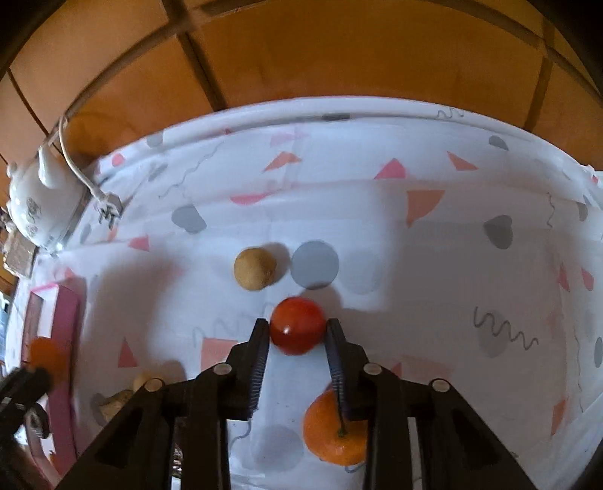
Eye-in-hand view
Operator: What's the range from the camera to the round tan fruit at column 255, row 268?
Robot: Depth: 5.1 in.
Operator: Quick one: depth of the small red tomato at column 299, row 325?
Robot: Close to 4.3 in.
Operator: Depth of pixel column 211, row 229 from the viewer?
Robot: 6.4 in.
